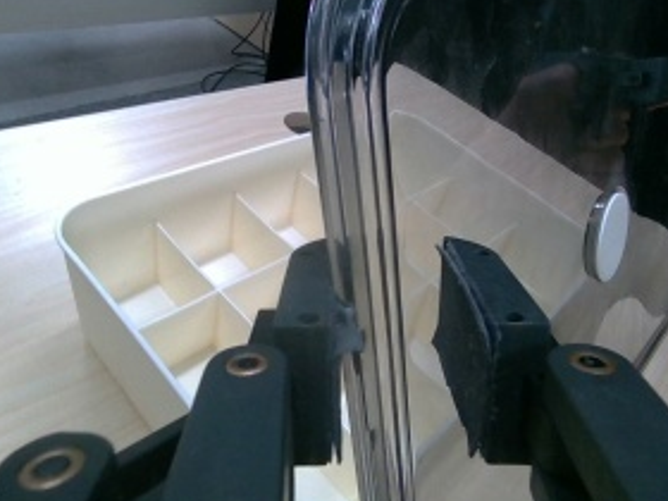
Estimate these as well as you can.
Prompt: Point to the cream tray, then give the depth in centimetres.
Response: (110,308), 22.4 centimeters

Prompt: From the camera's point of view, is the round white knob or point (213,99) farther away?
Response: Point (213,99).

